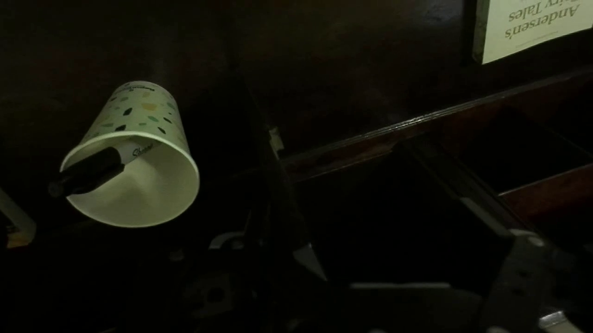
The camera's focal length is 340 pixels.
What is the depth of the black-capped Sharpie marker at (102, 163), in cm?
22.7
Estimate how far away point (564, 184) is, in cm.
35.6
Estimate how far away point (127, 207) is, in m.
0.268
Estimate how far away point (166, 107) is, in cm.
27.8
